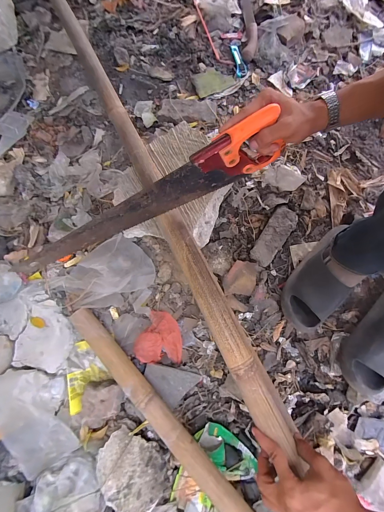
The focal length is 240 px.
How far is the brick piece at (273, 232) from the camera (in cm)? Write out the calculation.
Edges: (291, 209), (255, 262)
True span ≈ 15.9 cm
Span in pixels = sqrt((291 - 255)^2 + (262 - 209)^2) = 64 px
Depth = focal length * true span / span in pixels = 240 * 15.9 / 64 = 59.6 cm
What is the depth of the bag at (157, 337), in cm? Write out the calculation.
Edges: (157, 310), (157, 363)
True span ≈ 12.3 cm
Span in pixels = 363 - 310 = 53 px
Depth = focal length * true span / span in pixels = 240 * 12.3 / 53 = 55.7 cm
